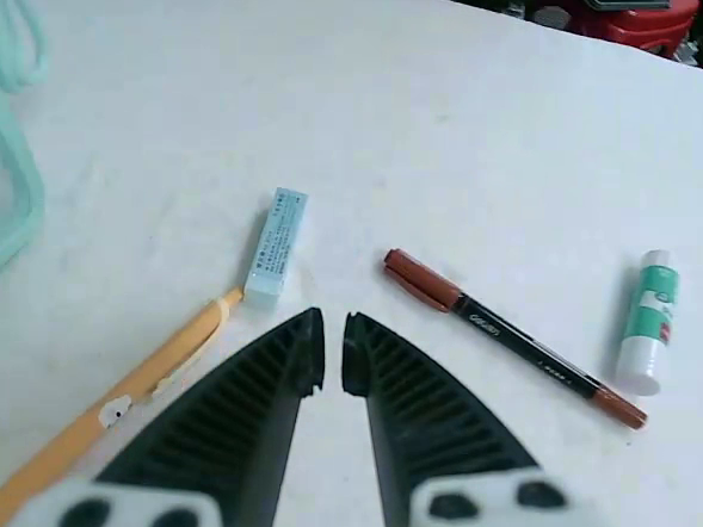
Operator: Estimate the camera's range to the brown pen near <509, 338>. (Unit: m) Return JSON.
Robot: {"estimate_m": 0.259}
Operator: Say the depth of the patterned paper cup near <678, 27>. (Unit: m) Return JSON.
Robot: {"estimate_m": null}
Operator: please estimate depth for the point at <654, 431>
(Unit: m) Return JSON.
Robot: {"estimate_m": 0.251}
Operator: Could you check if the point at <337, 423> is closer to the camera than 0.5 meters? Return JSON.
Robot: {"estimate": true}
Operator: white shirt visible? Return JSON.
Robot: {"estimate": false}
Operator: Estimate the real-world distance between the point at <234, 166> and the light blue eraser near <272, 248>. (Unit: m) Return JSON.
Robot: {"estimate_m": 0.066}
